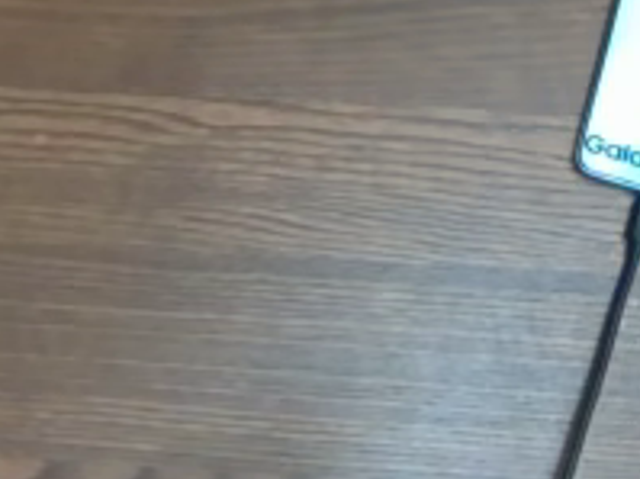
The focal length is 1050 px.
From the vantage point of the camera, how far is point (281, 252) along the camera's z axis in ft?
1.51

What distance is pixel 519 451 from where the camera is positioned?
0.44 m

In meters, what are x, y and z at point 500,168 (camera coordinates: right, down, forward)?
(0.082, -0.033, 0.469)

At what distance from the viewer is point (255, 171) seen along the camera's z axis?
18.50 inches

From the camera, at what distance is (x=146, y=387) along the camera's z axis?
44.9cm

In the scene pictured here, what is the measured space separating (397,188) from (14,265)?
0.17 metres

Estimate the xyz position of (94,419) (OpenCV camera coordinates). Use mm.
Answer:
(-92, 73, 447)

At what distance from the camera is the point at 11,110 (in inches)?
18.84

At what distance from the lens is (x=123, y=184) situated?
47.0 centimetres

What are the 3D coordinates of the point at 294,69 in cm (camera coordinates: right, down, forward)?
(-1.1, -8.0, 48.1)

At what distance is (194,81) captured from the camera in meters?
0.48

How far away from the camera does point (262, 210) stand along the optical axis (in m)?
0.47

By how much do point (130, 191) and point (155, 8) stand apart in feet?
0.29

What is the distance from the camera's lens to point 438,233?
0.46 metres

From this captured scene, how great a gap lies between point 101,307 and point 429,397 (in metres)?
0.14
